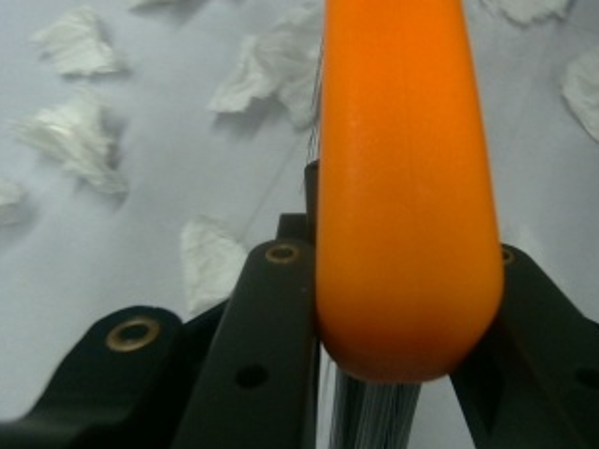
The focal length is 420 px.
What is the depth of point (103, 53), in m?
0.212
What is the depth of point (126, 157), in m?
0.196
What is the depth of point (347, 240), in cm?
6.5
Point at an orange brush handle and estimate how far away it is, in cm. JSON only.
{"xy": [409, 262], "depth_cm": 6.3}
